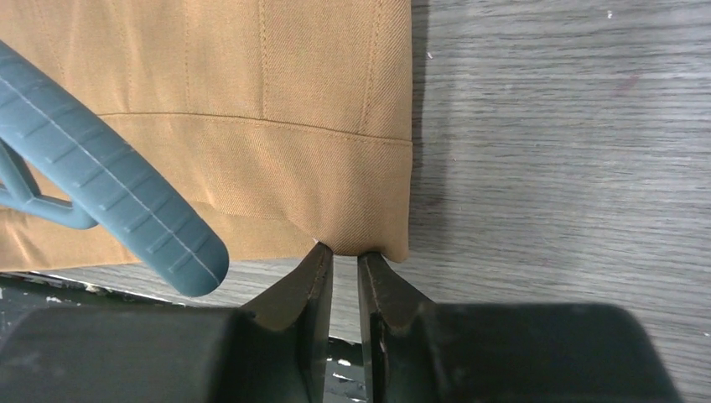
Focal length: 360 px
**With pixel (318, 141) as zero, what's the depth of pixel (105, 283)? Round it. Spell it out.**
Three inches

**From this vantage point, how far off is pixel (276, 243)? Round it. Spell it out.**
Seven inches

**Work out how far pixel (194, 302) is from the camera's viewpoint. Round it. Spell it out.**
Eight inches

